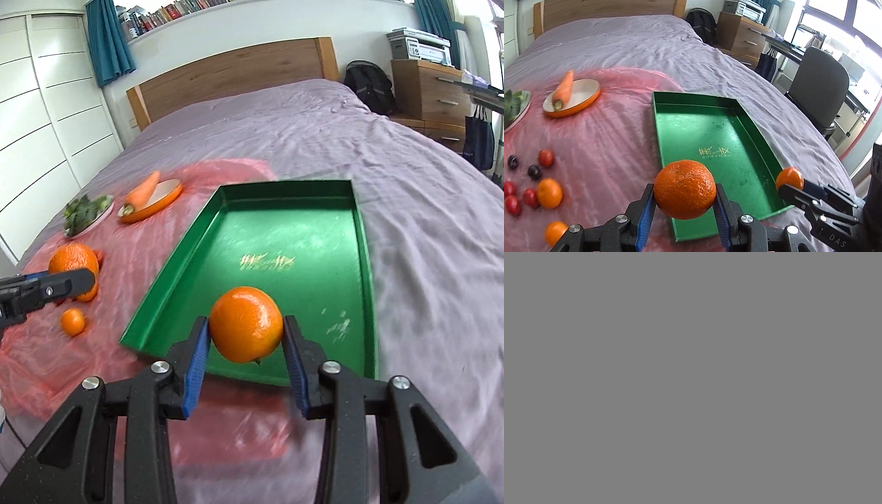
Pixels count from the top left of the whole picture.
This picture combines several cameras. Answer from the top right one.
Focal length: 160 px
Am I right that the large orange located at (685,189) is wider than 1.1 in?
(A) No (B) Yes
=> (B)
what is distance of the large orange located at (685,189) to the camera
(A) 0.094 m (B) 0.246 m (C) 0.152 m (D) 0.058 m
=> (A)
